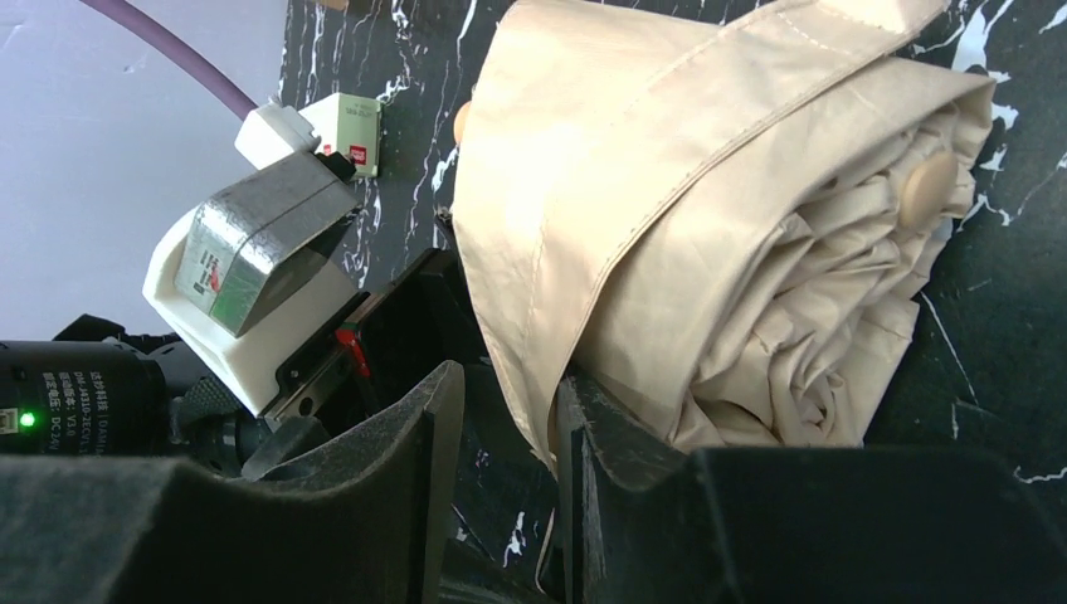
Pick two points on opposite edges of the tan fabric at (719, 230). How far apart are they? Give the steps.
True size ≈ 13.2 cm
Opposite edges: (456, 230), (944, 230)
Size in pixels = 944 − 456 = 488 px
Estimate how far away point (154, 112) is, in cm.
56.8
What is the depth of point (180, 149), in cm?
59.7
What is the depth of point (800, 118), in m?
0.11
